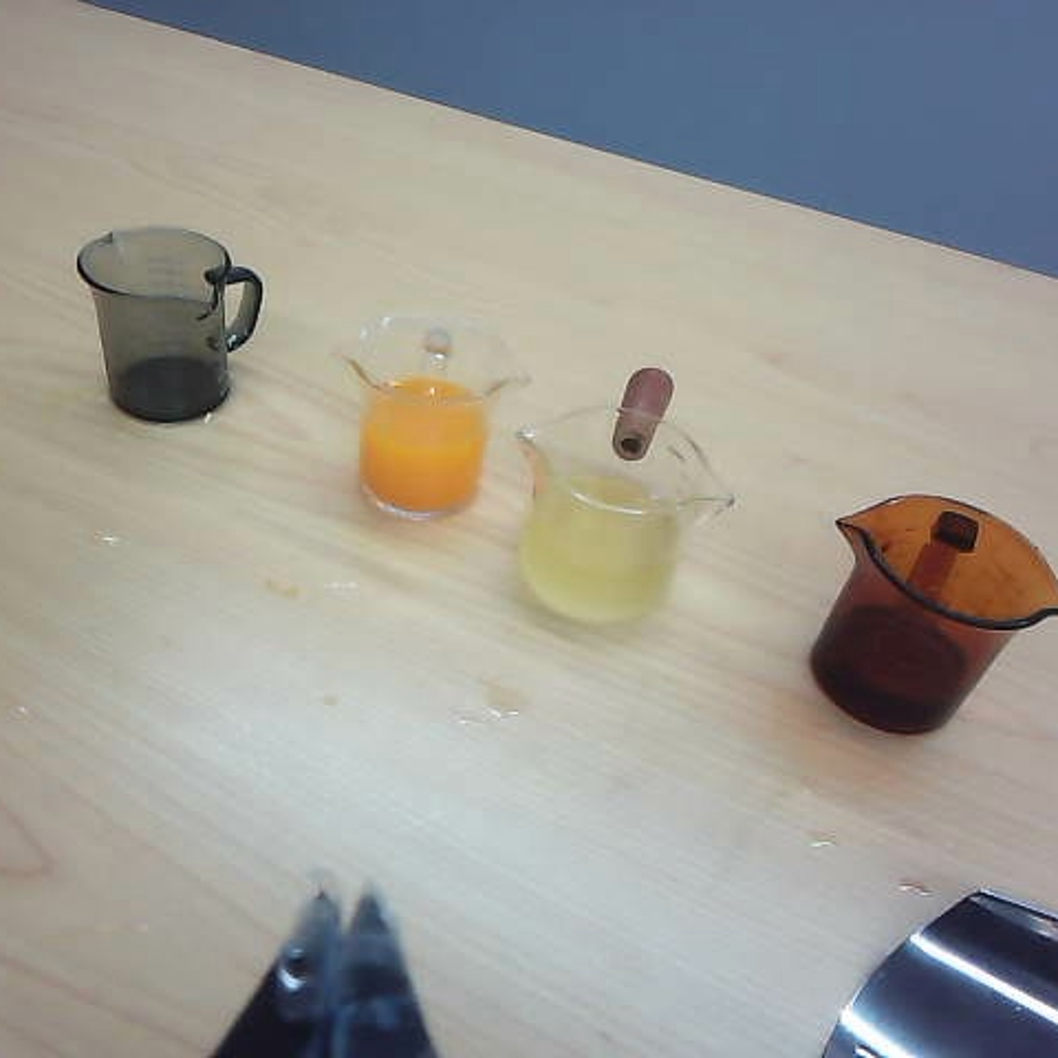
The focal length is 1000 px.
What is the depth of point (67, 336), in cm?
46.6
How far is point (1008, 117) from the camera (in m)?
0.574
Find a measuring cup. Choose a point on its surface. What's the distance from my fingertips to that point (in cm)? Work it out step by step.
Where the fingertips would meet: pixel (348, 915), depth ~ 9.6 cm
Measuring cup: pixel (946, 583), depth ~ 33.0 cm
Ahead = object depth - fingertip depth = 33.0 - 9.6 = 23.4 cm
Right of the fingertips ~ 17.4 cm
Down from the fingertips ~ -1.8 cm
Distance = sqrt(ahead**2 + right**2 + down**2) = sqrt(23.4**2 + 17.4**2 + (-1.8)**2) = 29.2 cm
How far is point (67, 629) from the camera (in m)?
0.340
